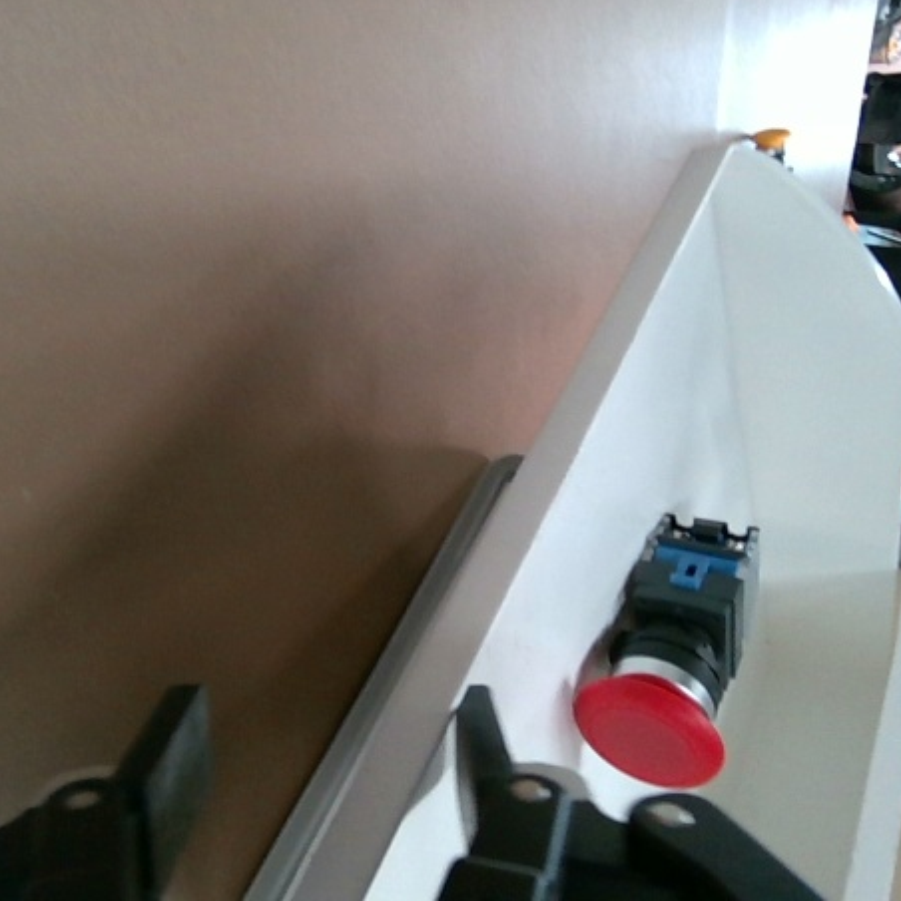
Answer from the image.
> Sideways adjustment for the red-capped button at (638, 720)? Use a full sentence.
With respect to the gripper tips, the lateral displacement of the red-capped button at (638, 720) is 80 millimeters right.
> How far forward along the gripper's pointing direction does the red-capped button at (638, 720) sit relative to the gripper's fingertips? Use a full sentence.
Along the gripper's pointing direction, the red-capped button at (638, 720) lies ahead of the fingertips by 41 millimeters.
